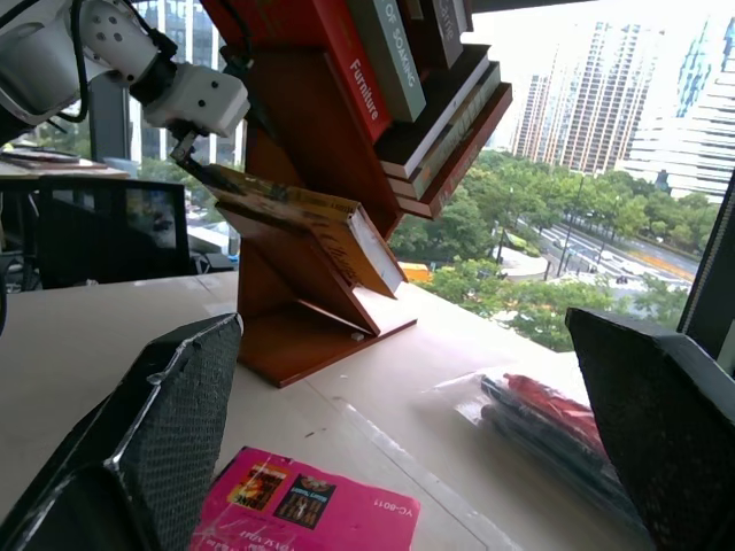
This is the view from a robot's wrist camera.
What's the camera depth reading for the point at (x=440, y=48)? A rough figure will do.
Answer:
42cm.
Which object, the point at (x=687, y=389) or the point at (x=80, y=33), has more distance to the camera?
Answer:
The point at (x=80, y=33).
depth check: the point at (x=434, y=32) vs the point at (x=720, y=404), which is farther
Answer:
The point at (x=434, y=32).
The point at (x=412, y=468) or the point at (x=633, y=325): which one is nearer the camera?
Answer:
The point at (x=633, y=325).
